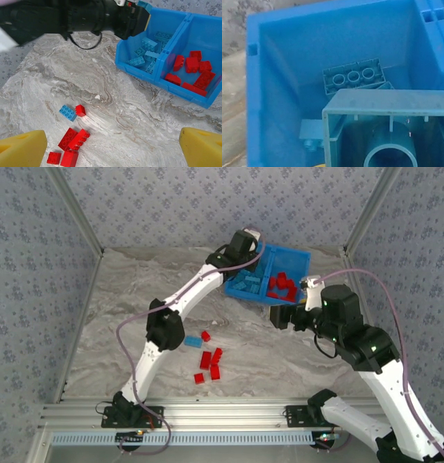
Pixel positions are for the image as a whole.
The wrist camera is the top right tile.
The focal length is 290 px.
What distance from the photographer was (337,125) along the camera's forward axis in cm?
7.5

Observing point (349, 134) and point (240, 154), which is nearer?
point (349, 134)

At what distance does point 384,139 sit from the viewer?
72 mm

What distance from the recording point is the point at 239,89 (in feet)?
1.170

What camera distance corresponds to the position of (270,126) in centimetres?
22.3

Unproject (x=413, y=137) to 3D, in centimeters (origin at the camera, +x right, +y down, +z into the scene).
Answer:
(2.3, 1.5, 8.0)

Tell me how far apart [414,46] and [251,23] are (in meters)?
0.145

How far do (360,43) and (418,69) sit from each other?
0.062 meters

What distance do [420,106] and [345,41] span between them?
0.215 meters

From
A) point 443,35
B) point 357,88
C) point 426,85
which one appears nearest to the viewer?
point 443,35

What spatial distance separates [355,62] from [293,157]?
0.116 m

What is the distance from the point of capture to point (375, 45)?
289 millimetres

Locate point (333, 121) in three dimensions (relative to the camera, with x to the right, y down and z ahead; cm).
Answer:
(0.0, 0.9, 7.2)

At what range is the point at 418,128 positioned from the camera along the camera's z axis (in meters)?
0.079

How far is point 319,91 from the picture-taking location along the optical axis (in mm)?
327

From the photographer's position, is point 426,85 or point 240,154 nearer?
point 426,85

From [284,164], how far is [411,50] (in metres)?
0.156

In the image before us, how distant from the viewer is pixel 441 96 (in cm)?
7.5

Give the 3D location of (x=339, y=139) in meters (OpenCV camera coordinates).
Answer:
(0.002, 0.014, 0.072)

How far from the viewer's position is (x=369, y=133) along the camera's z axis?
0.267ft

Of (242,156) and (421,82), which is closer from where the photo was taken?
(421,82)

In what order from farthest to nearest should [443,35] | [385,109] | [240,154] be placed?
[240,154]
[443,35]
[385,109]

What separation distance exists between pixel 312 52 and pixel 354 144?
0.694 feet
